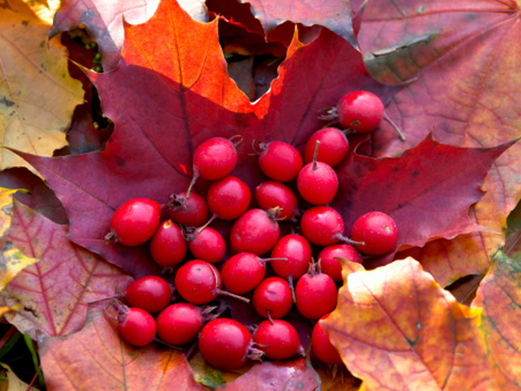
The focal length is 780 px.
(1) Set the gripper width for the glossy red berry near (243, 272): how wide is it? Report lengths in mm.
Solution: 11 millimetres
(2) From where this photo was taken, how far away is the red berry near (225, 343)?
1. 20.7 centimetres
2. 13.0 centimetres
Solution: 1
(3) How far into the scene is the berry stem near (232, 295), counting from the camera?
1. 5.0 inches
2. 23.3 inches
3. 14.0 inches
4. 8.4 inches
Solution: 4
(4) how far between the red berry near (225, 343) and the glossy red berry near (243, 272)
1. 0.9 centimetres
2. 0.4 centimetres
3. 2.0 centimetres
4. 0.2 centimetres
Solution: 3
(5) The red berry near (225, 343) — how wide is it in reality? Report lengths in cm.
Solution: 1.4 centimetres
